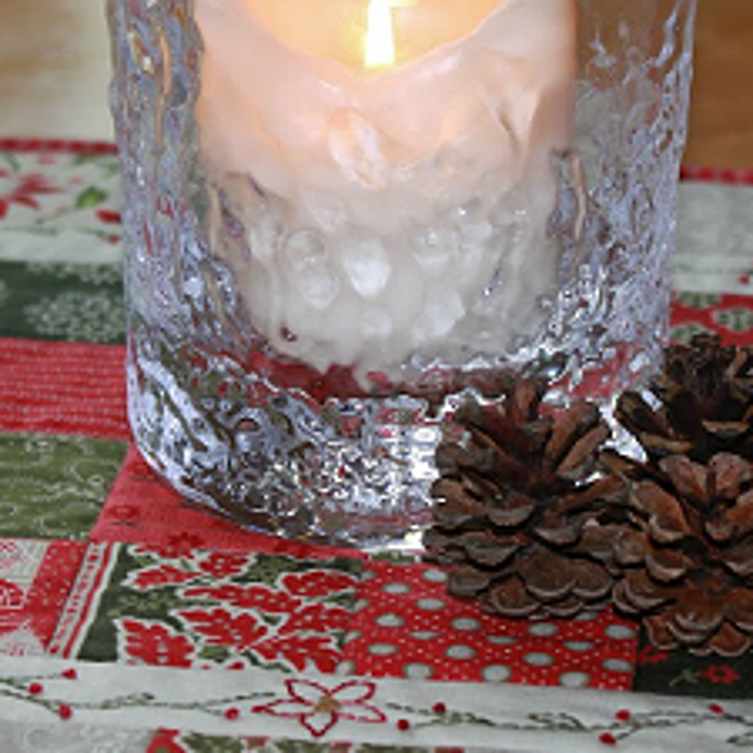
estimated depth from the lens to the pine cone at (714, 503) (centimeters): 73
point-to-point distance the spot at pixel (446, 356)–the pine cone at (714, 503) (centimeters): 7
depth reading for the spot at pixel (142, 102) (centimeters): 78
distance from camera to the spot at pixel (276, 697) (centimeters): 74
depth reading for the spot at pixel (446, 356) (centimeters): 76
